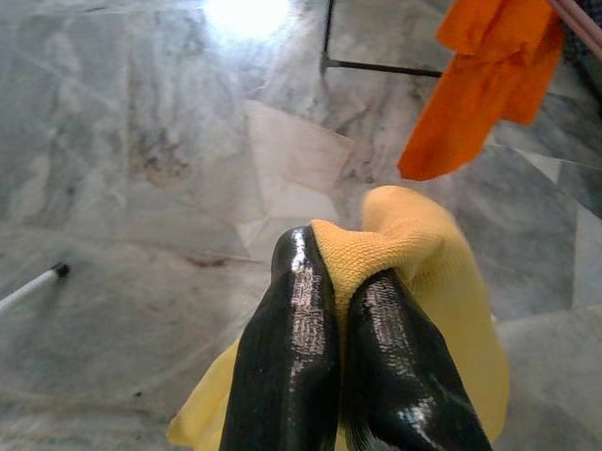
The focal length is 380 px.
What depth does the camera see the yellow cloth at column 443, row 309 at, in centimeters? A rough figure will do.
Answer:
10 centimeters
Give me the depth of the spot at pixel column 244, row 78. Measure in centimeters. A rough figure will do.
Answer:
111 centimeters
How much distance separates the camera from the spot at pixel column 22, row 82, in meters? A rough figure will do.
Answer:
1.00 meters
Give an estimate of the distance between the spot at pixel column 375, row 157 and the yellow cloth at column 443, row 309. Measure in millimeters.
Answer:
950 millimeters
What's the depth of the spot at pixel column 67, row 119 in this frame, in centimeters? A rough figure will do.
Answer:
96 centimeters
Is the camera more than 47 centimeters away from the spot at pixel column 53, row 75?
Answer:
yep
